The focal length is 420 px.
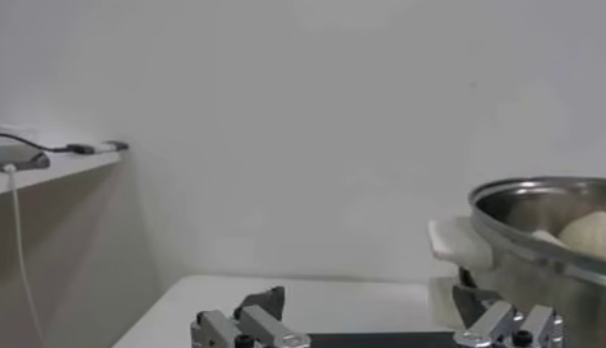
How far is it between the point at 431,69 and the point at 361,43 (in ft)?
0.362

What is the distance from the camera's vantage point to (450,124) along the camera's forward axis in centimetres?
62.0

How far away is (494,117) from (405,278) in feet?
0.960

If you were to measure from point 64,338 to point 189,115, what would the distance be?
48.3 cm

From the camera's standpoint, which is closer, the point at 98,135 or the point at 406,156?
the point at 406,156

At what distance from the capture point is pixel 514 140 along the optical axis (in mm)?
608

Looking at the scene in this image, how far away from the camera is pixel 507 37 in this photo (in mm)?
586

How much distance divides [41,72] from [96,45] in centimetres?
10.3

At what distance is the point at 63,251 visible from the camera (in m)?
0.764

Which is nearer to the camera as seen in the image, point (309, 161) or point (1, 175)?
point (1, 175)

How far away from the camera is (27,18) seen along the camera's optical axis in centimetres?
70.0

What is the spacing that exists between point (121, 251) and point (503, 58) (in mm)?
692

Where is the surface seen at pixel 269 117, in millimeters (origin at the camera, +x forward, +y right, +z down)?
(665, -49, -86)

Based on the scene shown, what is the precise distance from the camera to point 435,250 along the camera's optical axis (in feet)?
1.041

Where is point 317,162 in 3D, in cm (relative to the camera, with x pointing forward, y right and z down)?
(66.6, 2.4, -1.8)

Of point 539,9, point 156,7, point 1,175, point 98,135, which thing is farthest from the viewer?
point 98,135

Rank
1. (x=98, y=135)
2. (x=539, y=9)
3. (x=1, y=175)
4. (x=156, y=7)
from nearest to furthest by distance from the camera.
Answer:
(x=1, y=175) < (x=539, y=9) < (x=156, y=7) < (x=98, y=135)

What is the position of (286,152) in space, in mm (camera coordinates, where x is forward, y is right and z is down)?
(671, -24, -34)

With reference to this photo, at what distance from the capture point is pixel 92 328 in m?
0.785

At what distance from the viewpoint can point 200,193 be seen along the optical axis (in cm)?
70.6

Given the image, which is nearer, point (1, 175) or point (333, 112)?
point (1, 175)

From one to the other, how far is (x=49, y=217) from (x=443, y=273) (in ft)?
2.209

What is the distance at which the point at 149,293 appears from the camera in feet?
2.475
